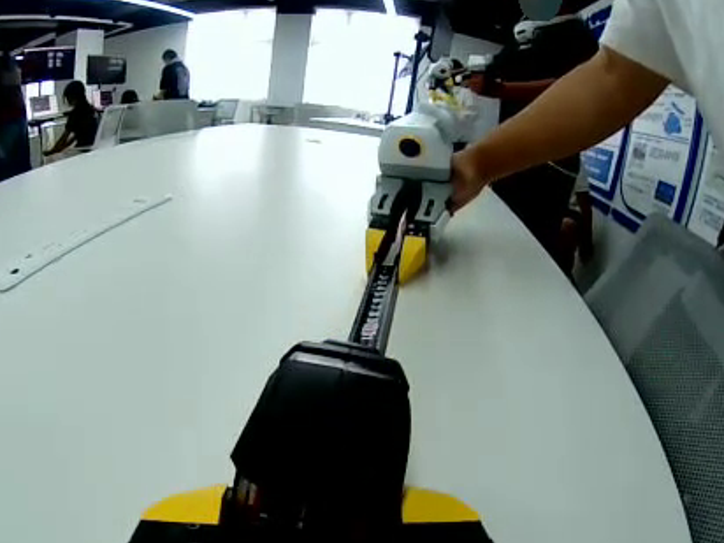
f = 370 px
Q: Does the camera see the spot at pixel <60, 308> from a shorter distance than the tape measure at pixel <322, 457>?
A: No
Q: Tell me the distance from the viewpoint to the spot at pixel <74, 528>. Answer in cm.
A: Approximately 8.9 centimeters.
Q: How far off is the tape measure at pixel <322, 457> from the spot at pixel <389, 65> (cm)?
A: It's about 603.0 centimeters.
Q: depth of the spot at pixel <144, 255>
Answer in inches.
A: 12.3 inches from the camera.
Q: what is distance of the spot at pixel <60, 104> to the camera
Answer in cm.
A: Its depth is about 235.3 centimeters.
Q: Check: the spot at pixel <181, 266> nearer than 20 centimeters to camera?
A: No
